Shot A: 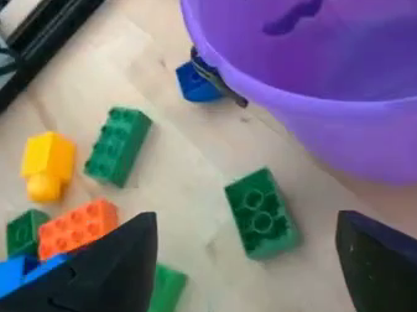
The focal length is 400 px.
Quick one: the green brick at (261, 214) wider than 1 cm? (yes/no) Yes.
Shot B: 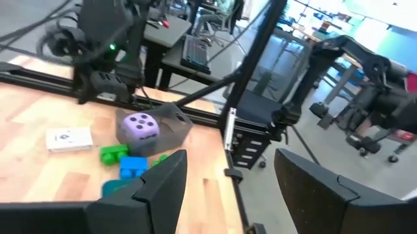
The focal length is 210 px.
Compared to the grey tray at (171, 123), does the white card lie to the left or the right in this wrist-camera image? Left.
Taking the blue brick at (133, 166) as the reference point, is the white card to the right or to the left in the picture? Left.
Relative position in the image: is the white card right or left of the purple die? Left.
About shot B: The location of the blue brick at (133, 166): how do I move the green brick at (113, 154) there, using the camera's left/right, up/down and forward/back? Right 5.7 cm / down 2.6 cm / back 2.1 cm.
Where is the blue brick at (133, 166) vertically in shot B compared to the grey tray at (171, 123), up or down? Down.
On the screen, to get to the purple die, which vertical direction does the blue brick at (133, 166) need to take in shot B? Up.
